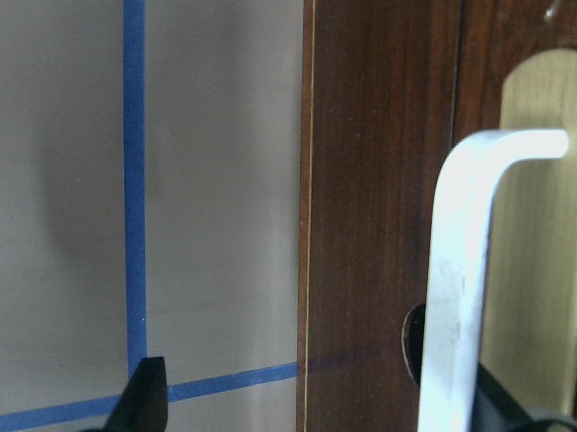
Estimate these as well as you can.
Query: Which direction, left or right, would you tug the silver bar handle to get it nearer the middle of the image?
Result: Left
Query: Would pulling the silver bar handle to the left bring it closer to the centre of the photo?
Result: Yes
